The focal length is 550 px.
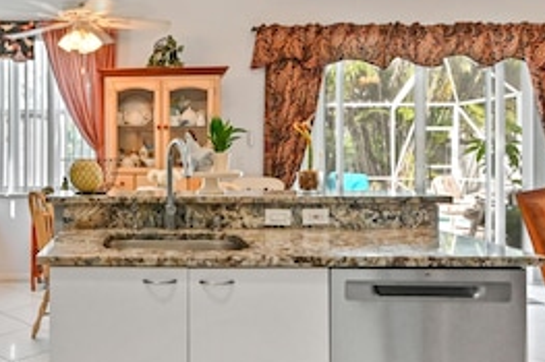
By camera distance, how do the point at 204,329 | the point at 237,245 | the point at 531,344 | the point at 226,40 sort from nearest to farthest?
the point at 204,329 < the point at 237,245 < the point at 531,344 < the point at 226,40

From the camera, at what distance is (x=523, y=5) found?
5382 mm

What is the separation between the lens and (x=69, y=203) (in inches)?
87.3

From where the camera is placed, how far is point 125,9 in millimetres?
4664

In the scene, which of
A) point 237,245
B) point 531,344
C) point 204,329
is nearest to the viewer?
point 204,329

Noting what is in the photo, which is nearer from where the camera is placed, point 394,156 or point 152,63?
point 152,63

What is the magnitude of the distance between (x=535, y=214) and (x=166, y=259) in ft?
7.25

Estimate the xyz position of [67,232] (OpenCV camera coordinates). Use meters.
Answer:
(-0.83, 0.21, 2.10)

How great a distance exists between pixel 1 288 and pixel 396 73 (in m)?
4.00

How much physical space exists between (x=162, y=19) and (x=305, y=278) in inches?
138

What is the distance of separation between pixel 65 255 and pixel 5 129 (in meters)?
3.52

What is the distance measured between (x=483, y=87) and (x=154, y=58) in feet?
9.65

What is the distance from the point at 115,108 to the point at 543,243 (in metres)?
3.03

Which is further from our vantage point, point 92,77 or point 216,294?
point 92,77

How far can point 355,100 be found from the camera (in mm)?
5280

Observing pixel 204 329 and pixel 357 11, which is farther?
pixel 357 11

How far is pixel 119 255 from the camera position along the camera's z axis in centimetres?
168

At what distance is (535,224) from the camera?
3.23m

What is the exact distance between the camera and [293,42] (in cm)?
491

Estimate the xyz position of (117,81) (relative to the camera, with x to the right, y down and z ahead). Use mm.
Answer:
(-1320, -839, 4422)

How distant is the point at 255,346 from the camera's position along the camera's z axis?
1811mm

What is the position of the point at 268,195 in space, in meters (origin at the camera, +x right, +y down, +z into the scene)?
(-0.05, 0.06, 2.43)

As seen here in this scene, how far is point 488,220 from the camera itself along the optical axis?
5.66 m
